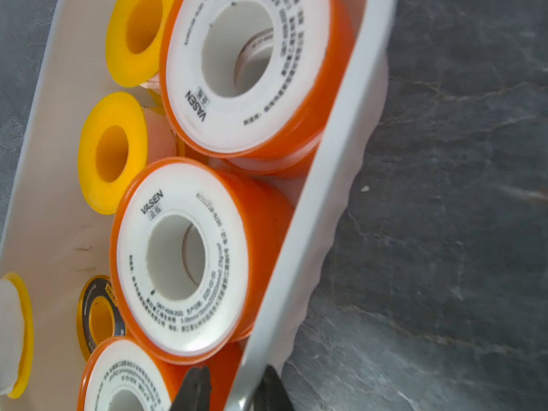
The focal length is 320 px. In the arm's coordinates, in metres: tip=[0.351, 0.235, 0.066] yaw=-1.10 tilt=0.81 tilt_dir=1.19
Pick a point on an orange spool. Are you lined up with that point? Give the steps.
Orange spool: pixel (200, 221)
Where the gripper would land if lowered vertically: (305, 335)
Error right in the picture ≈ -0.018 m
Error up in the picture ≈ 0.046 m
Picture right, in the arm's axes = (cos(yaw), sin(yaw)) = (cos(-1.10), sin(-1.10)) = (0.454, -0.891)
Picture up, in the arm's axes = (-sin(yaw), cos(yaw)) = (0.891, 0.454)
Move = error right * picture right + error up * picture up = -0.018 * (0.454, -0.891) + 0.046 * (0.891, 0.454) = (0.033, 0.037) m
New position = tip + move = (0.351, 0.235) + (0.033, 0.037) = (0.384, 0.272) m
Distance to move = sqrt(0.033^2 + 0.037^2) = 0.050 m
Lined up (within 0.02 m)? 0.050 >= 0.02, so no
